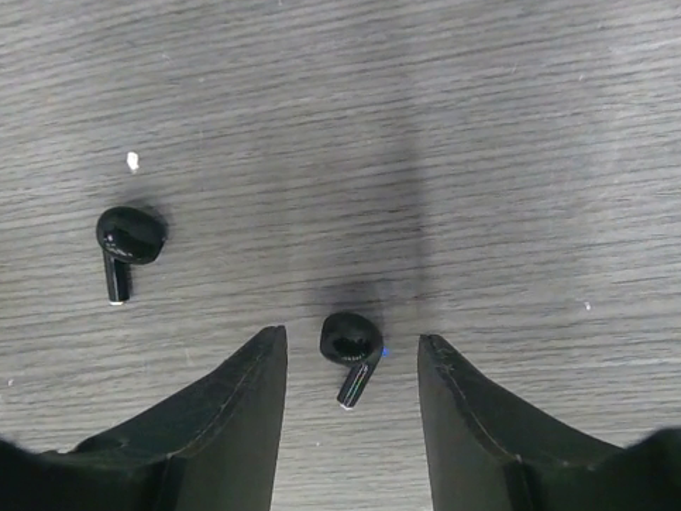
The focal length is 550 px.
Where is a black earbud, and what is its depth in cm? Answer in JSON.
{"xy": [350, 336], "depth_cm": 15.3}
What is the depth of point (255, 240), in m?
0.157
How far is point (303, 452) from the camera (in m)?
0.179
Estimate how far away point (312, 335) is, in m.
0.164
